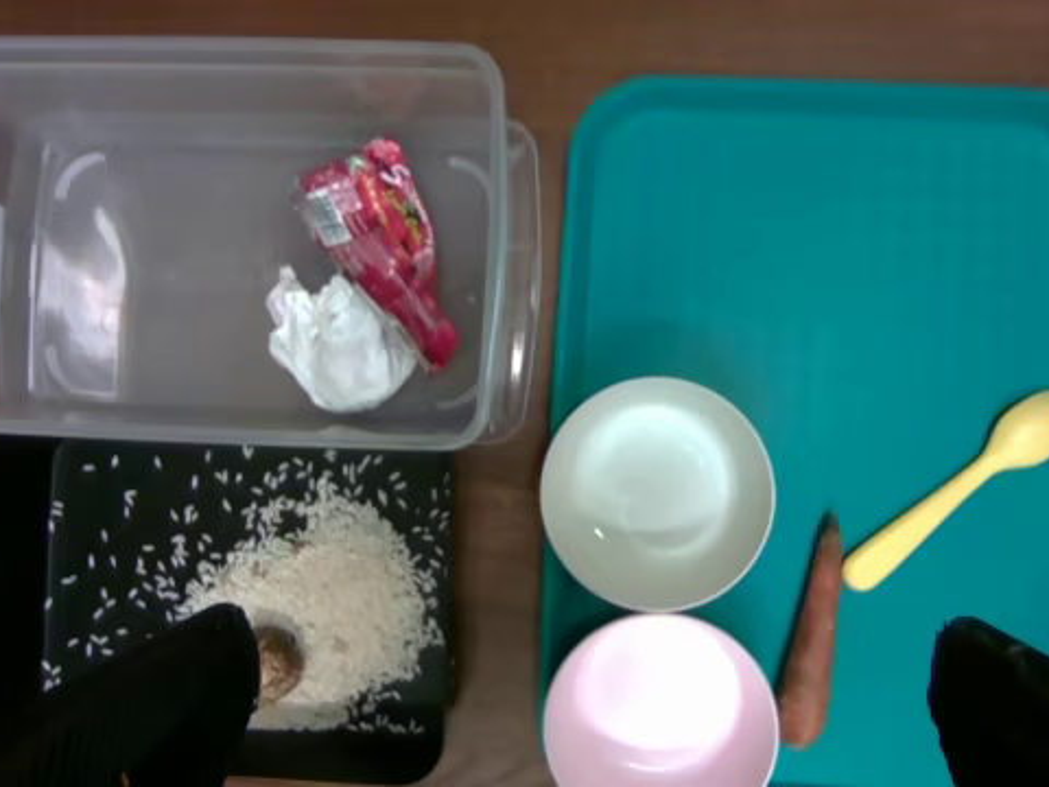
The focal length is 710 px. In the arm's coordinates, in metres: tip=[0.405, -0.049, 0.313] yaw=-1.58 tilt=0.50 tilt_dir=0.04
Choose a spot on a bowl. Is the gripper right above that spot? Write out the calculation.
Bowl: pixel (654, 473)
Where the gripper would land: (611, 479)
Error right in the image ≈ 0.025 m
Error up in the image ≈ 0.003 m
Image right, in the arm's axes = (cos(yaw), sin(yaw)) = (cos(-1.58), sin(-1.58)) = (-0.009, -1.000)
Image up, in the arm's axes = (-sin(yaw), cos(yaw)) = (1.000, -0.009)
Move = error right × image right + error up × image up = 0.025 × (-0.009, -1.000) + 0.003 × (1.000, -0.009) = (0.003, -0.025) m
Goal = tip + move = (0.405, -0.049) + (0.003, -0.025) = (0.408, -0.074) m
Length of the move = √(0.003² + (-0.025)²) = 0.025 m
Lined up (within 0.02 m)? 0.025 ≥ 0.02, so no
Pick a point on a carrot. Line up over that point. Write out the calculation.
Carrot: pixel (805, 685)
Where the gripper would land: (611, 479)
Error right in the image ≈ 0.106 m
Error up in the image ≈ -0.109 m
Image right, in the arm's axes = (cos(yaw), sin(yaw)) = (cos(-1.58), sin(-1.58)) = (-0.009, -1.000)
Image up, in the arm's axes = (-sin(yaw), cos(yaw)) = (1.000, -0.009)
Move = error right × image right + error up × image up = 0.106 × (-0.009, -1.000) + (-0.109) × (1.000, -0.009) = (-0.110, -0.105) m
Goal = tip + move = (0.405, -0.049) + (-0.110, -0.105) = (0.295, -0.154) m
Length of the move = √((-0.110)² + (-0.105)²) = 0.152 m
Lined up before moving (within 0.02 m)? 0.152 ≥ 0.02, so no
